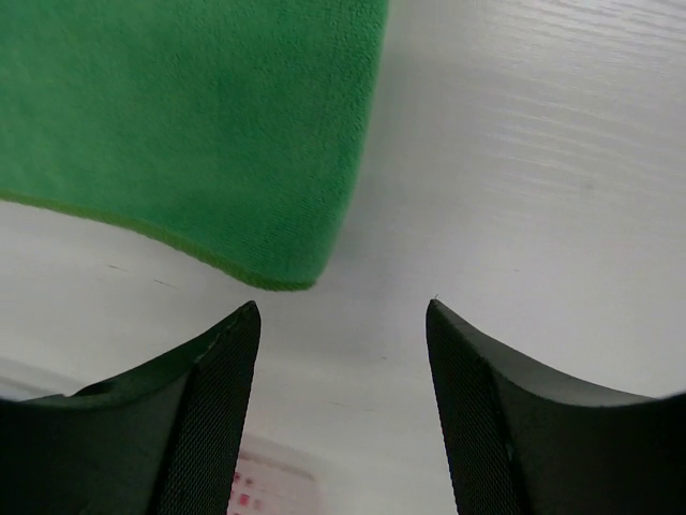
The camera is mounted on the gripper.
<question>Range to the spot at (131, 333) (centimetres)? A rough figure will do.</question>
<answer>23 centimeters</answer>
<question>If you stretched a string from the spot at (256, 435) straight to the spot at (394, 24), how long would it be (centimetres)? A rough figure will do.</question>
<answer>25 centimeters</answer>
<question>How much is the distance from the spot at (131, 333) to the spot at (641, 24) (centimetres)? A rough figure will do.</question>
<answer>26 centimeters</answer>
